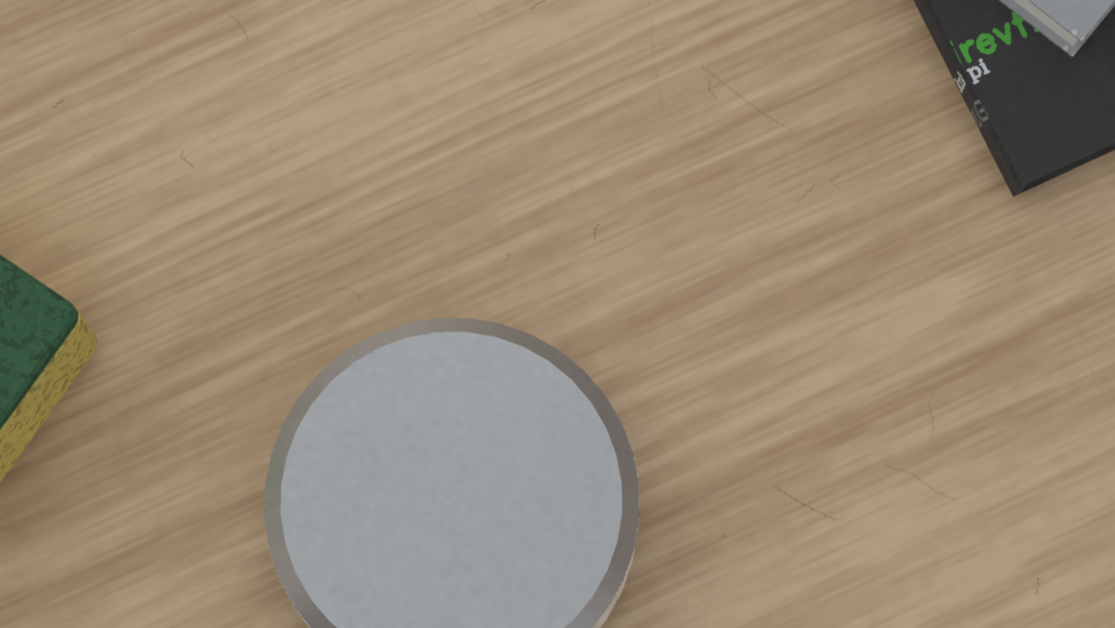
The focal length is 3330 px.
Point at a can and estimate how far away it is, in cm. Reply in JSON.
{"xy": [452, 485], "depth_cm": 75.1}
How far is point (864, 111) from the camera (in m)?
0.80
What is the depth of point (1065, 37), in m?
0.79
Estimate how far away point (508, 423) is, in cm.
75.3
